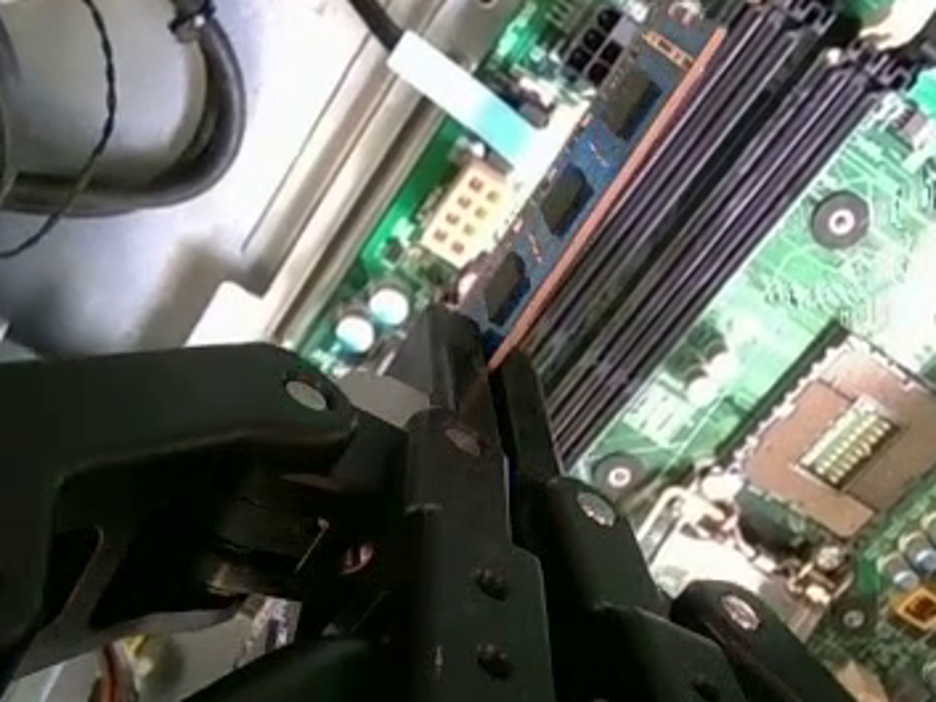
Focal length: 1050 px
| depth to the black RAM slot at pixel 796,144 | 0.21 metres. |
